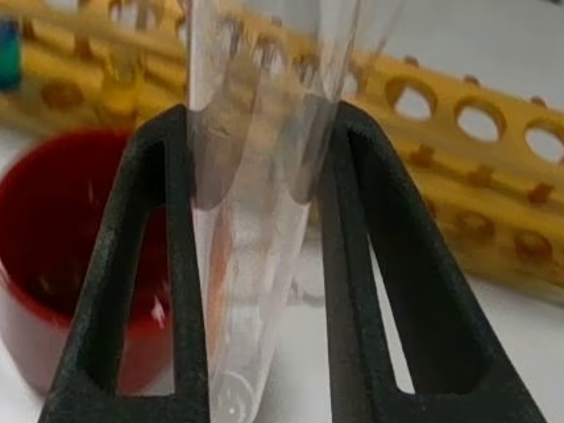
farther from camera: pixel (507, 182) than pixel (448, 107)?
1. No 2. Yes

2.

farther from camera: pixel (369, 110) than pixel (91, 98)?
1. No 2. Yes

1.

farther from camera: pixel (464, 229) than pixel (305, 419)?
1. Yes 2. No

1.

